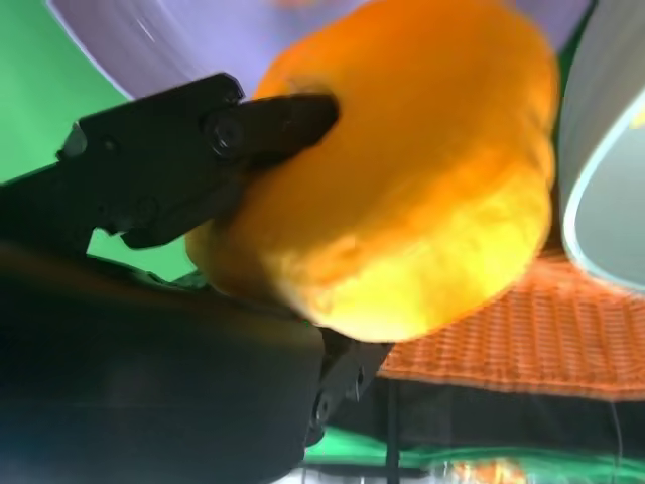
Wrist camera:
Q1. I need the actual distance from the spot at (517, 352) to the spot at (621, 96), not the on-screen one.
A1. 27.7 cm

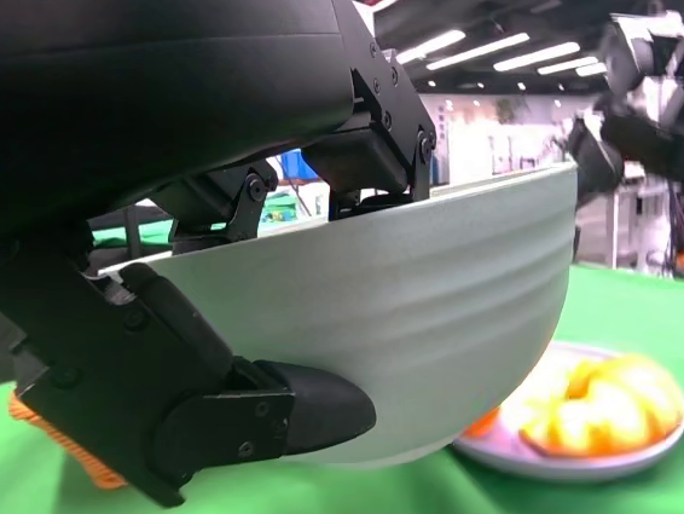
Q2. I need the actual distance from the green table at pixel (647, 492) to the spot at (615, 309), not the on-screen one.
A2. 35.6 cm

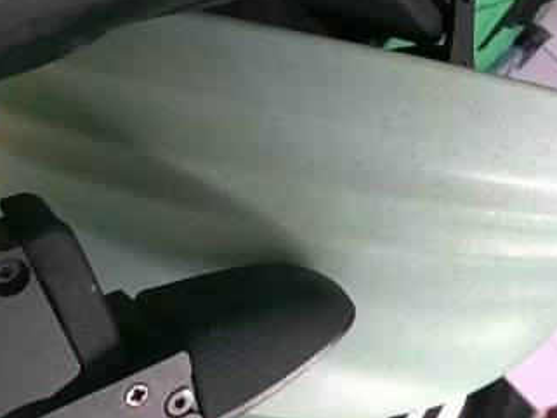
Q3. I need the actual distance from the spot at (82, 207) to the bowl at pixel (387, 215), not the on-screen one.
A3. 5.2 cm

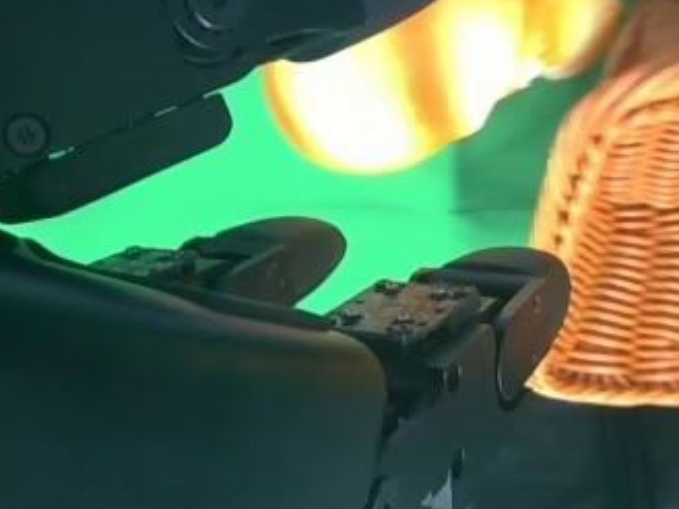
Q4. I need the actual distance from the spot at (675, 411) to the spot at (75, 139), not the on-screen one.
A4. 85.4 cm

